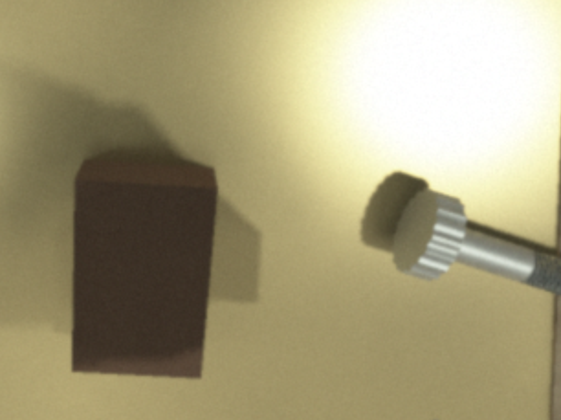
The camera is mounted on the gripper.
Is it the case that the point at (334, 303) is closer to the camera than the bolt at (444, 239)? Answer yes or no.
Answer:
No.
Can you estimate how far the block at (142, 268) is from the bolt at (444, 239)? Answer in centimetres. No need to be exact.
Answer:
About 6 centimetres apart.
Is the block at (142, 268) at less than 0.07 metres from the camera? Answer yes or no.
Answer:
No.
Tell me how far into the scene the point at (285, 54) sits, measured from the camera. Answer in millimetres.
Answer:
Around 155 millimetres.
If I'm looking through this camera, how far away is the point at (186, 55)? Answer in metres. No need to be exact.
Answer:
The camera is 0.15 metres from the point at (186, 55).
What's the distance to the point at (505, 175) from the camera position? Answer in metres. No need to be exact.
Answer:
Estimated at 0.17 metres.
